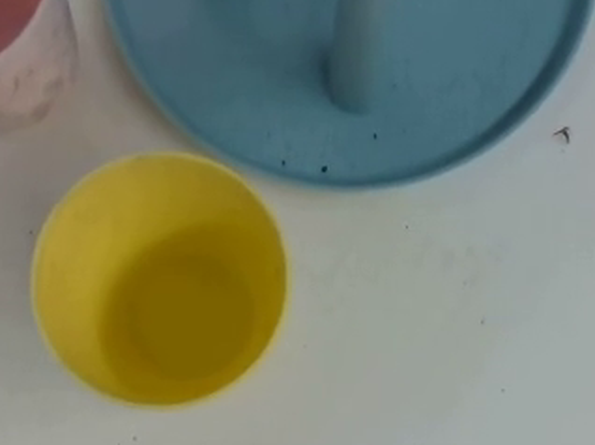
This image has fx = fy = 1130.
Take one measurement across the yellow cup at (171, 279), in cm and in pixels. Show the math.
Real span ≈ 8.4 cm
Opposite edges: (32, 279), (285, 279)
Span in the image = 285 - 32 = 253 px
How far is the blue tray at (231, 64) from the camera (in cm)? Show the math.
Real span ≈ 18.9 cm
Opposite edges: (109, 15), (588, 15)
Span in the image = 588 - 109 = 479 px
Depth = focal length · real span / span in the image = 1130 · 18.9 / 479 = 44.6 cm
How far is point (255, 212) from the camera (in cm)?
37.1
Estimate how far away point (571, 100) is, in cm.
44.8
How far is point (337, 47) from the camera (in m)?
0.394
